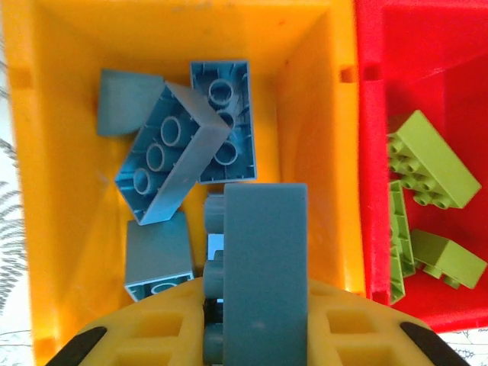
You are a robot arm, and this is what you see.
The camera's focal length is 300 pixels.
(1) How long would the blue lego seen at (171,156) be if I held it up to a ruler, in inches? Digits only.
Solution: 2.7
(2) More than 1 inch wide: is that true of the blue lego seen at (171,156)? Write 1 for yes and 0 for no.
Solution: 1
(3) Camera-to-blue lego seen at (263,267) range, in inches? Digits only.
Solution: 2.6
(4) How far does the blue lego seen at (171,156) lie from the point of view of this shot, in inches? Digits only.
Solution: 5.5
